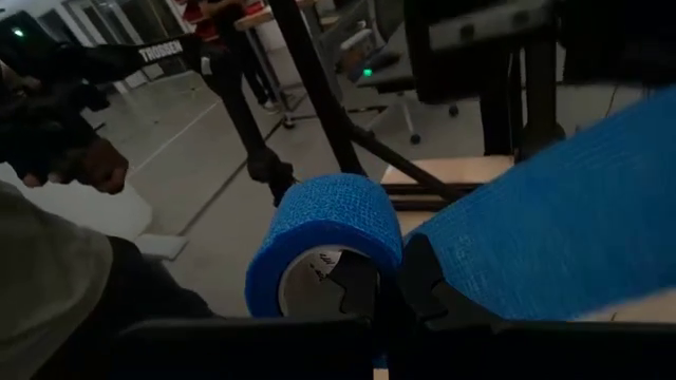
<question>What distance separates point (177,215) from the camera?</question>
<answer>2.61 metres</answer>
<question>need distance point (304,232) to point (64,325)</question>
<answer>0.71 metres</answer>
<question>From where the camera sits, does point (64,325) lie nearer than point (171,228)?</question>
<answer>Yep</answer>
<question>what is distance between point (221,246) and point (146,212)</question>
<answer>0.97 metres</answer>
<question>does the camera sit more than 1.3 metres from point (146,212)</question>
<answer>Yep</answer>
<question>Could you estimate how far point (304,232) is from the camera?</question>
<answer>0.09 metres</answer>
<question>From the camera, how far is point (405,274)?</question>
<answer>0.08 metres</answer>
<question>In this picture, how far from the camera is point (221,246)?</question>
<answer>2.15 metres</answer>
